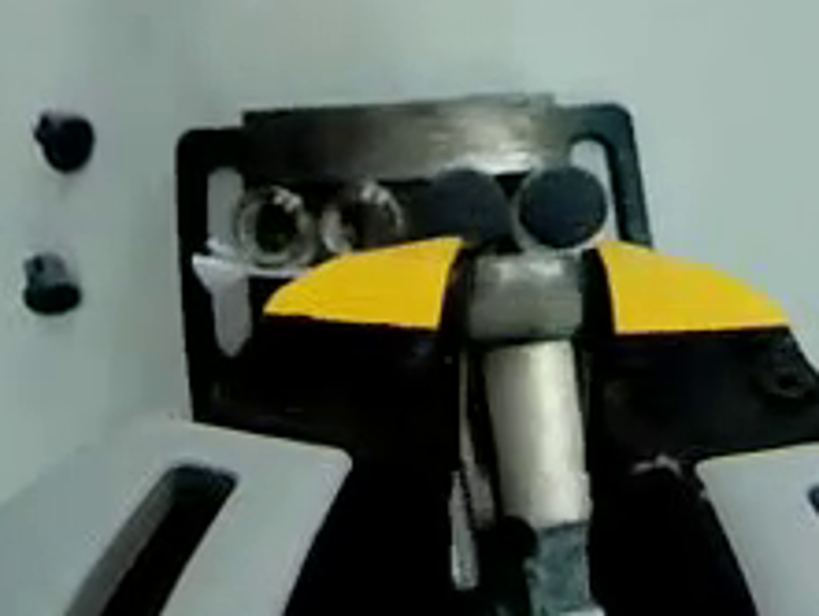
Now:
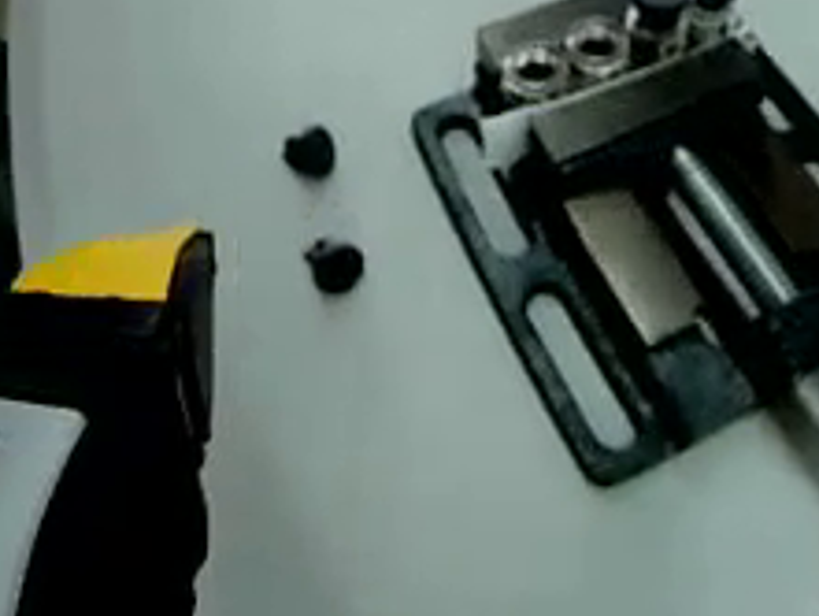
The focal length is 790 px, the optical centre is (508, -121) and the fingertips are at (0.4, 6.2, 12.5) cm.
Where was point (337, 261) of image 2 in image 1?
[49, 294]
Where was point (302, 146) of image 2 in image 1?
[57, 132]
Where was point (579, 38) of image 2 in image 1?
[352, 194]
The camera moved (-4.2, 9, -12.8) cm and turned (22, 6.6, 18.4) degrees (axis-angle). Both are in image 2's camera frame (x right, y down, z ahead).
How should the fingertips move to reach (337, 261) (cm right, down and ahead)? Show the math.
Same point in image 1: (49, 294)
Lens distortion: too large to triangulate
Depth by eye ≈ 22.6 cm
Right of the camera ≈ -5.4 cm
Down from the camera ≈ 12.1 cm
Offset = (right, down, depth) - fingertips = (-5.4, 12.1, 22.6) - (0.4, 6.2, 12.5) = (-5.8, 5.9, 10.1) cm
Is that point where the fingertips would close? no
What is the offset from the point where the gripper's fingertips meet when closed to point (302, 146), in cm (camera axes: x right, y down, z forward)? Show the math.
Same point in image 1: (57, 132)
Lens distortion: too large to triangulate
Depth by eye ≈ 26.0 cm
Right of the camera ≈ -7.2 cm
Down from the camera ≈ 9.4 cm
Offset = (right, down, depth) - fingertips = (-7.2, 9.4, 26.0) - (0.4, 6.2, 12.5) = (-7.6, 3.2, 13.5) cm
Is that point where the fingertips would close? no
